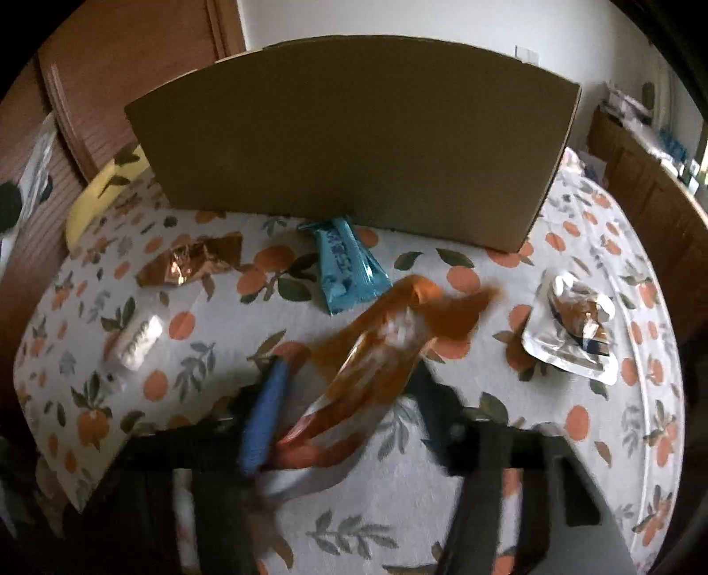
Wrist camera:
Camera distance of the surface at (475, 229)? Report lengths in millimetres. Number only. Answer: 155
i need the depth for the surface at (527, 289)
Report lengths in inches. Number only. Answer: 5.7
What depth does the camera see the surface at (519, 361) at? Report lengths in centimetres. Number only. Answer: 12.1
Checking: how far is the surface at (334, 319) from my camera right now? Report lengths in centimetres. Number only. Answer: 14.4
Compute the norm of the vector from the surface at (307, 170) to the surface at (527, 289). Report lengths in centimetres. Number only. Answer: 15.7
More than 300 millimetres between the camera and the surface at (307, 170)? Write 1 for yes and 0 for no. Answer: 0
